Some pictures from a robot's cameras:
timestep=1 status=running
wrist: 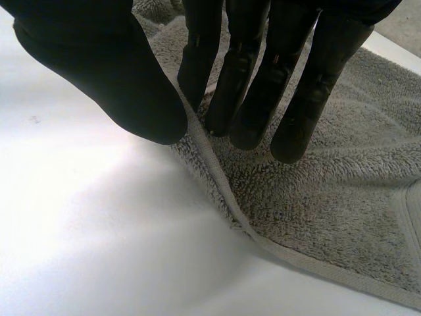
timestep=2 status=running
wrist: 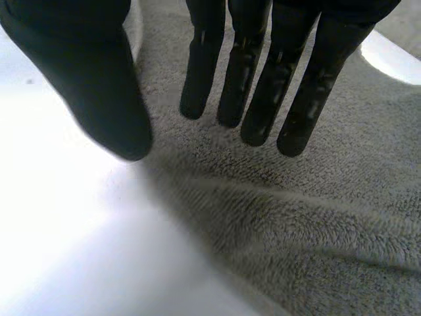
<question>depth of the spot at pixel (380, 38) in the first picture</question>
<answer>0.603 meters.</answer>
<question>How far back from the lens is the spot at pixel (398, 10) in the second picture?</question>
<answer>0.544 meters.</answer>
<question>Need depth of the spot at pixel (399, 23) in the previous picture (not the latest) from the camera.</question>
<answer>0.593 meters.</answer>
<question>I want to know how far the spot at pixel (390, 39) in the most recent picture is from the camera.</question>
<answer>0.565 meters.</answer>
